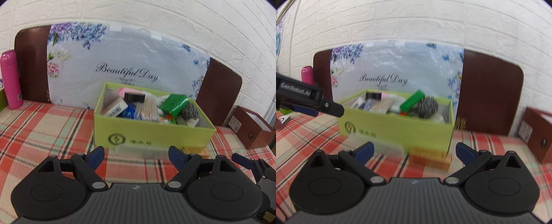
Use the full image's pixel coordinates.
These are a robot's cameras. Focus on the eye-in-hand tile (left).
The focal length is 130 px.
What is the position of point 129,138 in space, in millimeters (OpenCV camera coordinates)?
(-14, 43, 255)

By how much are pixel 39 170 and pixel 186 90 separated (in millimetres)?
407

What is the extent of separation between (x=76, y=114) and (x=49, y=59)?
0.596ft

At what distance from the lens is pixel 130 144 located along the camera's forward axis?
0.870 ft

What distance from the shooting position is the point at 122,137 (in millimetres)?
253

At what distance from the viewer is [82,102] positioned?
1.227 ft

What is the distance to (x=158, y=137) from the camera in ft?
0.851

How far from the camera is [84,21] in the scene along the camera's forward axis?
0.257 meters

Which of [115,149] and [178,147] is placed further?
[178,147]

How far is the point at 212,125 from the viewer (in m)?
0.280

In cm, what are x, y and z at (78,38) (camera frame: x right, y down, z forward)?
(-14.9, -20.2, 26.4)

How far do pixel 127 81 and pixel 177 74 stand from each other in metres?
0.146

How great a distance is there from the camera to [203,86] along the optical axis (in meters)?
0.378

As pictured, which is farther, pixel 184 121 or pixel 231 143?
pixel 231 143

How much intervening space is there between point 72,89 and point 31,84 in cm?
16.6

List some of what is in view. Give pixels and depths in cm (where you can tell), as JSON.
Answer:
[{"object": "flowered bag", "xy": [121, 58], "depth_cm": 31.1}, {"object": "pink bottle", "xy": [10, 79]}, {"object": "plaid cloth", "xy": [43, 131], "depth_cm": 25.5}, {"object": "lime-green box", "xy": [152, 134], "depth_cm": 25.3}, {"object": "steel scourer", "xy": [190, 112], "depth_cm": 29.2}, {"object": "green packet", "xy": [173, 104], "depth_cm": 29.8}]

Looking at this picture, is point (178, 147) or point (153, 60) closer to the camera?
point (178, 147)

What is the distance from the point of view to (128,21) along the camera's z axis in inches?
10.79
